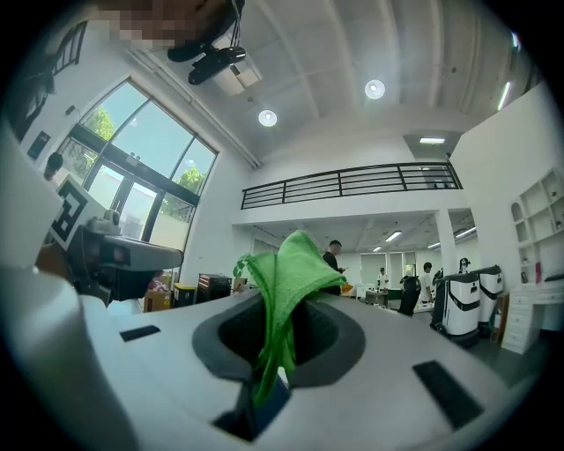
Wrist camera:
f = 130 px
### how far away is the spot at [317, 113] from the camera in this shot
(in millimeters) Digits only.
3458

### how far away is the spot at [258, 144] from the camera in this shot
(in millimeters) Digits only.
4688

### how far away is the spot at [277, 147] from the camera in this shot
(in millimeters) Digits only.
4363

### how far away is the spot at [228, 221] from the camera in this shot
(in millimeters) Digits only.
3725

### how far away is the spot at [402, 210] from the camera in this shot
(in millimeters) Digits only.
2028

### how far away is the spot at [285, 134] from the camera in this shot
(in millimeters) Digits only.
4350

